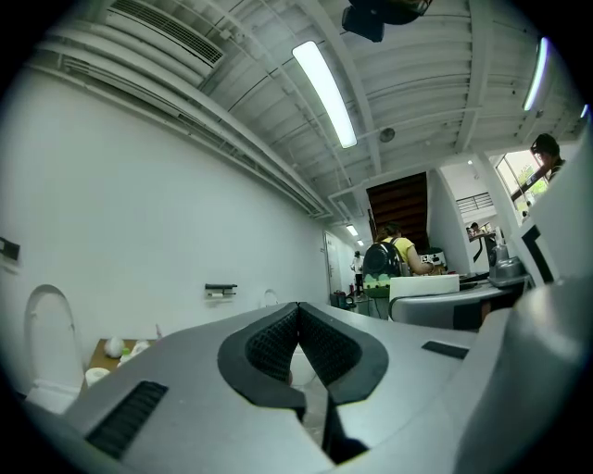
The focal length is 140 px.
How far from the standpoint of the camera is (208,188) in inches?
52.59

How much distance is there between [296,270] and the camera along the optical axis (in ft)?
7.96

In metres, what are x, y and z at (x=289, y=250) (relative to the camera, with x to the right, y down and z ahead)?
(-0.109, 0.251, 2.396)

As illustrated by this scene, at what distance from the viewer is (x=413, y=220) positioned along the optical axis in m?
2.83

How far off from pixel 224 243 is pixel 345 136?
1.81 metres

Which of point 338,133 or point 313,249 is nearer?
point 338,133

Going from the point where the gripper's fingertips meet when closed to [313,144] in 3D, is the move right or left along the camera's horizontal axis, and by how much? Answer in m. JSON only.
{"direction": "right", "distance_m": 0.259}

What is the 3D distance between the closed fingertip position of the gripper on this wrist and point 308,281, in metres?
2.74

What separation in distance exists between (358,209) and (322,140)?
8.543 feet

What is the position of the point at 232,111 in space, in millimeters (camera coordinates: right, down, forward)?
(-772, -1511, 1277)

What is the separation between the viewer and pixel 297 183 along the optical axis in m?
2.35

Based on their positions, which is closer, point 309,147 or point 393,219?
point 309,147

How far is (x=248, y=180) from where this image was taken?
1.89 metres

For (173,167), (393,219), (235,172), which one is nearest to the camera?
(173,167)

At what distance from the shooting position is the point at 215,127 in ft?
3.57

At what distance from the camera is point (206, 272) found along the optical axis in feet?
3.77

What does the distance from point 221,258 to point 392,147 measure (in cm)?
298.5

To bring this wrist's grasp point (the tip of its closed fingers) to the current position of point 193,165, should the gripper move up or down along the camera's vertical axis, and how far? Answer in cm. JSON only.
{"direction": "up", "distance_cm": 80.2}

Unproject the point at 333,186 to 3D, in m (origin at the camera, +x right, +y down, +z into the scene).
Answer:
(0.806, -1.073, 2.892)

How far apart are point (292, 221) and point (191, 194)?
1812 millimetres

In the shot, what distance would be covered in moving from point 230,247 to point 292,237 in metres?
1.31

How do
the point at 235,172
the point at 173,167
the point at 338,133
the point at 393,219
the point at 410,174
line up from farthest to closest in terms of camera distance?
the point at 393,219 > the point at 410,174 > the point at 235,172 > the point at 338,133 > the point at 173,167

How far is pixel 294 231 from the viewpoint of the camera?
8.748ft

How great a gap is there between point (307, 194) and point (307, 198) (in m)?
0.07

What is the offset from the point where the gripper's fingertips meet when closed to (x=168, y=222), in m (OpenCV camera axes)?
(-1.080, -0.165, 0.826)

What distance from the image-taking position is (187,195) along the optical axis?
112.3 cm

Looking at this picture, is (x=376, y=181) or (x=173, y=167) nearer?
(x=173, y=167)
